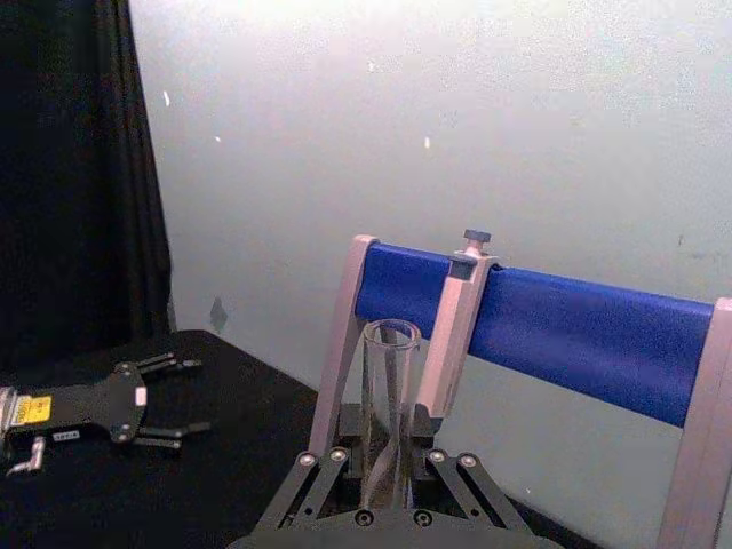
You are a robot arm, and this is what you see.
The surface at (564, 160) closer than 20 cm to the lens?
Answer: nope
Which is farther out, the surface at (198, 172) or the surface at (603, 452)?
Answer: the surface at (198, 172)
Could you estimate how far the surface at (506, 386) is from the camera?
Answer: approximately 45.7 cm
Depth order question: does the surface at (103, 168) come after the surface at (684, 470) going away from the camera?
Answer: yep
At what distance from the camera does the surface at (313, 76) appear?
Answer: approximately 57.3 cm
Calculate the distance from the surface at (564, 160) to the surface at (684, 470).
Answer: approximately 25.0 cm
